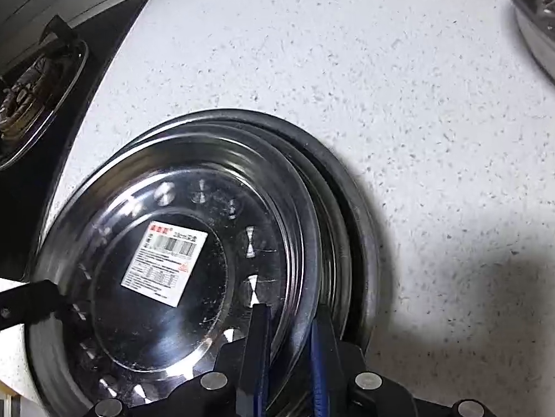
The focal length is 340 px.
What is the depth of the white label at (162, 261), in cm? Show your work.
True span ≈ 4.2 cm
Endpoints: (147, 297), (178, 226)
Apparent span = √((178 − 147)² + (297 − 226)²) = 77 px
Depth = focal length × true span ÷ apparent span = 340 × 4.2 ÷ 77 = 18.5 cm
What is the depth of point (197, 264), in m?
0.169
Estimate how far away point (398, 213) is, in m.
0.178
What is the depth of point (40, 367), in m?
0.155
